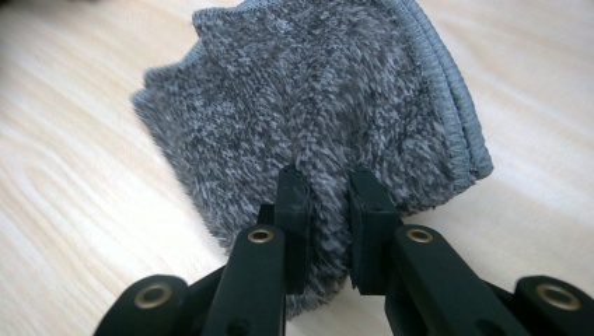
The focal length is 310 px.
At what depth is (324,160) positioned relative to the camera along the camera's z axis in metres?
0.092

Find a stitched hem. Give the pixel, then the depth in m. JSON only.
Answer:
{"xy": [454, 105], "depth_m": 0.100}

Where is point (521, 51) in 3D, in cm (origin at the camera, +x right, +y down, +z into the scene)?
(11.9, -6.2, 16.0)

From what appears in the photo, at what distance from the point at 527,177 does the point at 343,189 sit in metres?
0.105

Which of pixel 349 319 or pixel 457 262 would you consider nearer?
pixel 457 262

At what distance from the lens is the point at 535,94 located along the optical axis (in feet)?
0.497

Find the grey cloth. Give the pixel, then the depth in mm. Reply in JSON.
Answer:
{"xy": [315, 105], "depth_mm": 97}

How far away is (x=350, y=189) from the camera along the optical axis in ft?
0.289

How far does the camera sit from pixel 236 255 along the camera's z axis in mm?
64

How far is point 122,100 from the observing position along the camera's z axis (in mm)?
177

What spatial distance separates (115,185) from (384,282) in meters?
0.144

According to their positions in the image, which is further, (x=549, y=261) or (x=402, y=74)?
(x=549, y=261)

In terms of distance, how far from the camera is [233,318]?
0.158 feet

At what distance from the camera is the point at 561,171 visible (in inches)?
5.46

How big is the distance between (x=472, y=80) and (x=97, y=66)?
0.218 metres

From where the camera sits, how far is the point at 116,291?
0.142 metres

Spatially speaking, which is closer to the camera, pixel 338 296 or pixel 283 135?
pixel 283 135

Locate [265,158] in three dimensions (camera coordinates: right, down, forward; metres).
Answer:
(-0.011, -0.003, 0.106)

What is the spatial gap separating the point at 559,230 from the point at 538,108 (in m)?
0.060
